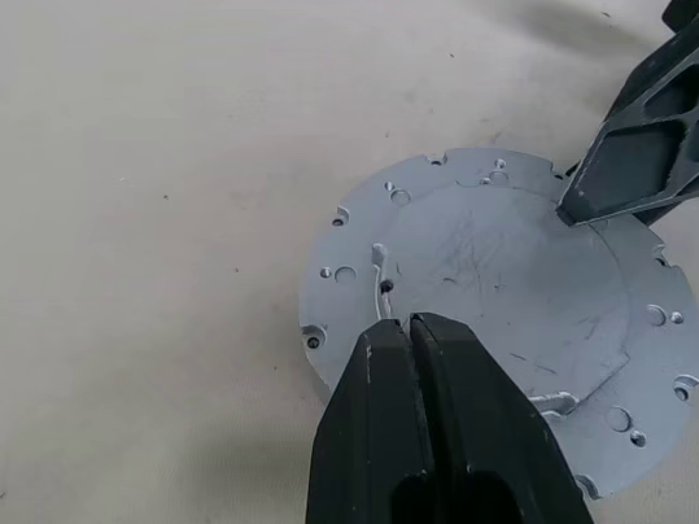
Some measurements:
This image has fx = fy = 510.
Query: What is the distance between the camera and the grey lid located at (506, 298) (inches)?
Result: The camera is 4.7 inches from the grey lid located at (506, 298).
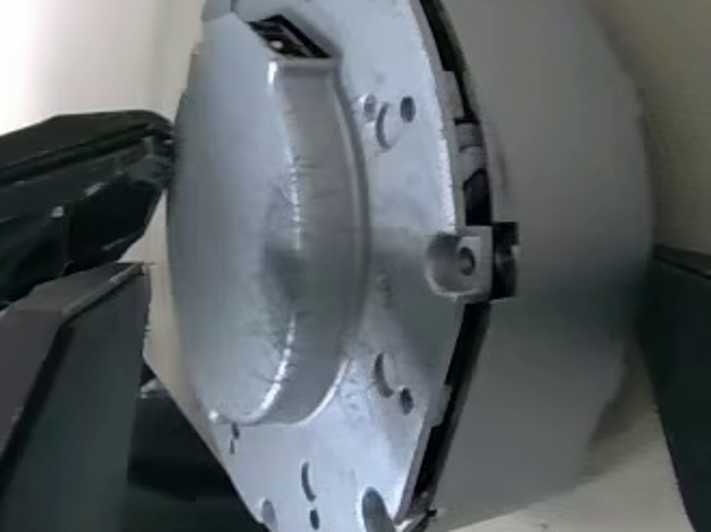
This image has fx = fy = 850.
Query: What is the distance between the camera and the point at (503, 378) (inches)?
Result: The camera is 3.5 inches from the point at (503, 378).
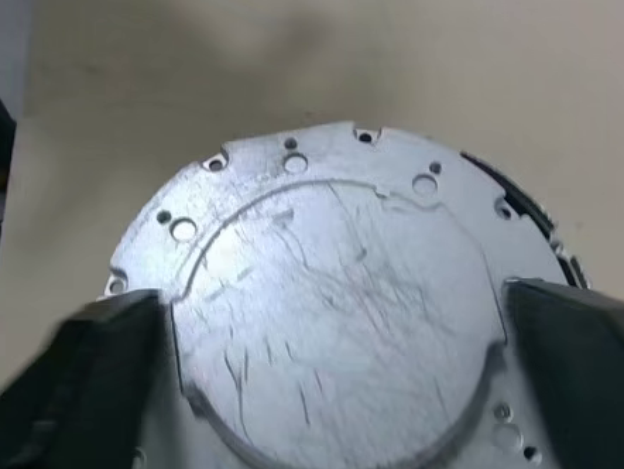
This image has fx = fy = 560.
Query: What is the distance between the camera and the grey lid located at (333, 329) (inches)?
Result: The camera is 3.6 inches from the grey lid located at (333, 329).
